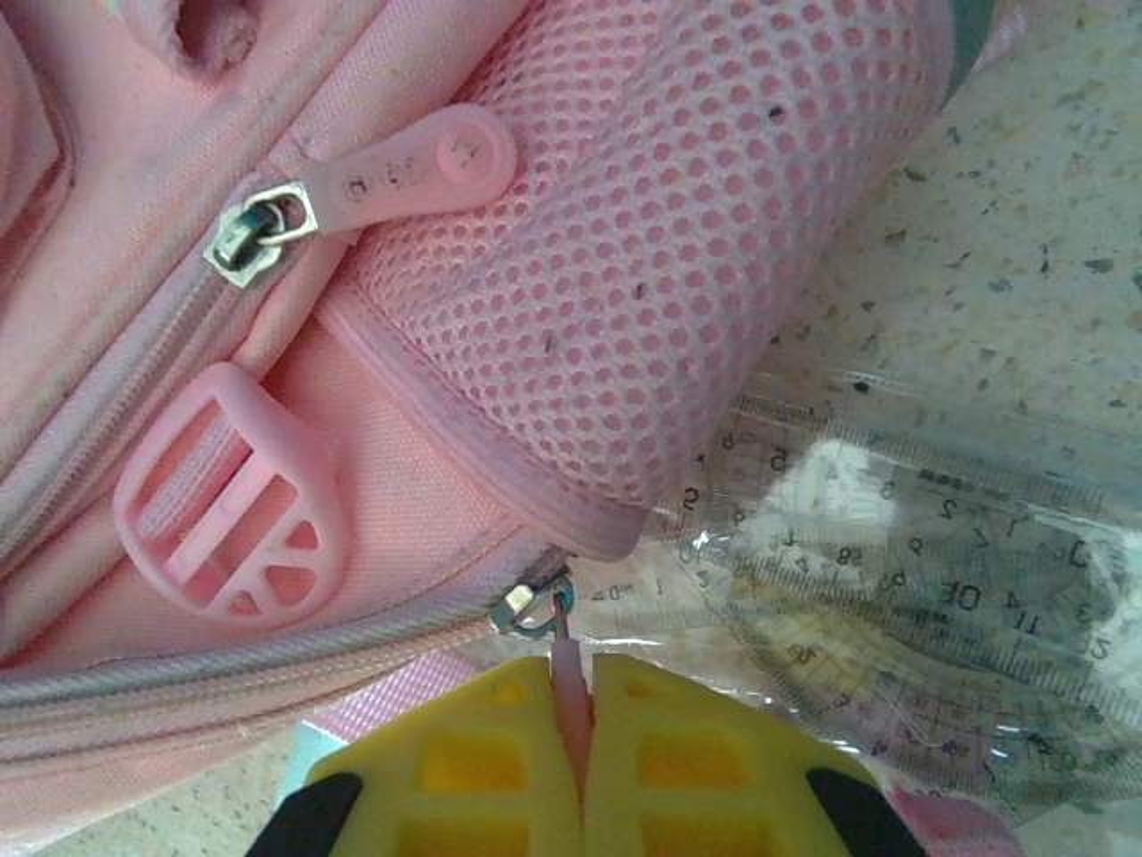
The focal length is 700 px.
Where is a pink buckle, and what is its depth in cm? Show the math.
Pixel: (207, 482)
Edges: (146, 435), (332, 591)
Apparent size = sqrt((332 - 146)**2 + (591 - 435)**2) = 243 px
Real size ~ 3.5 cm
Distance from the camera = focal length * real size / apparent size = 700 * 3.5 / 243 = 10.1 cm
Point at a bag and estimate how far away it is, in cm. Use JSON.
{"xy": [216, 409], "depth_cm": 9.8}
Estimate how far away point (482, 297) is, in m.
0.093
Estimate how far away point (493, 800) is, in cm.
5.9
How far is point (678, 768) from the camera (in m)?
0.072
